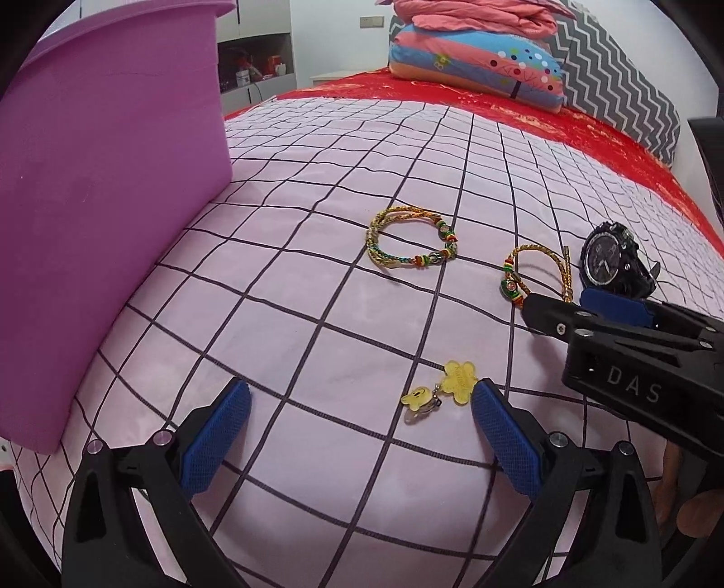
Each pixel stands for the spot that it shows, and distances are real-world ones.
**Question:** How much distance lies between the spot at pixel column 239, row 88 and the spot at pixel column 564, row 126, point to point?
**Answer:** 1832 mm

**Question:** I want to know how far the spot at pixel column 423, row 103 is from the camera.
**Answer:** 421 mm

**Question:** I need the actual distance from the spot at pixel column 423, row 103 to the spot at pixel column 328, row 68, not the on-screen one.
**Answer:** 1801 mm

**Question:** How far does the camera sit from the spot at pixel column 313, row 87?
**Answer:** 676 mm

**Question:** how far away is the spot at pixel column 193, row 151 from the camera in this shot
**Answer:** 164 mm

